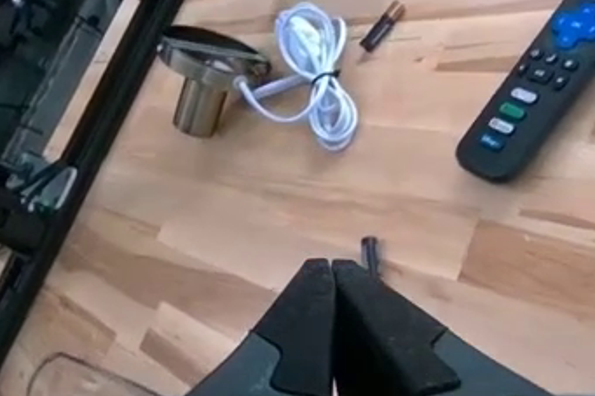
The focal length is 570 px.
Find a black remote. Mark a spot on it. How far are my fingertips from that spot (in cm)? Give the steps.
Where the fingertips would meet: pixel (336, 282), depth ≈ 10.9 cm
Black remote: pixel (592, 21), depth ≈ 30.4 cm
Forward = object depth − fingertip depth = 30.4 − 10.9 = 19.5 cm
Right of the fingertips ≈ 15.7 cm
Down from the fingertips ≈ -10.7 cm
Distance = √(forward² + right² + down²) = √(19.5² + 15.7² + (-10.7)²) = 27.2 cm
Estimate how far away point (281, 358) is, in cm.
6.6
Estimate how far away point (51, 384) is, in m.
0.54
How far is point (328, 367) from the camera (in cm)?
6.6
